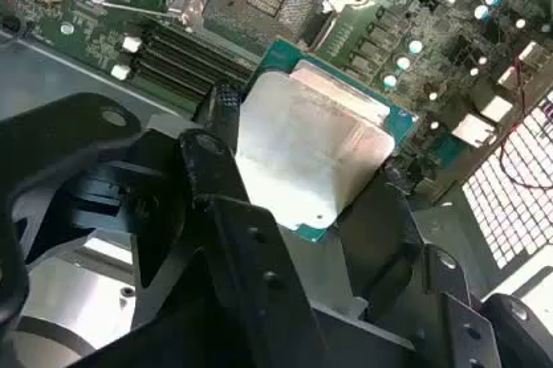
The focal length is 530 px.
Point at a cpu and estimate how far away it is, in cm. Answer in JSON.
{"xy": [310, 156], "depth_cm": 14.4}
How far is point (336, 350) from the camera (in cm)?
8.1
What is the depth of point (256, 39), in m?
0.319
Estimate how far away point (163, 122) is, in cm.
12.1
